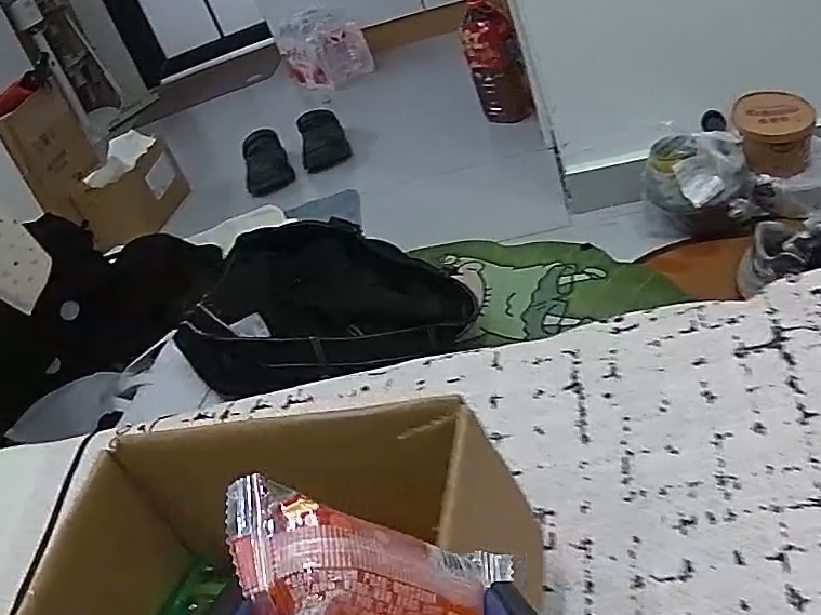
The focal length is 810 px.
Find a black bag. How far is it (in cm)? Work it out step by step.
Pixel: (339, 301)
Edges: (179, 330), (442, 271)
Size in pixels = sqrt((442 - 179)^2 + (330 - 271)^2) = 270 px
True size: about 38.2 cm
Distance from the camera = focal length * true size / size in pixels = 810 * 38.2 / 270 = 114.6 cm
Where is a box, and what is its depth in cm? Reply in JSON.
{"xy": [50, 145], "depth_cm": 175.4}
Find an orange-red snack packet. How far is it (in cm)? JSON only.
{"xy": [327, 578], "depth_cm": 13.2}
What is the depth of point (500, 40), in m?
1.524
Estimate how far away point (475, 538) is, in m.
0.236
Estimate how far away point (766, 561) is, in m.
0.276
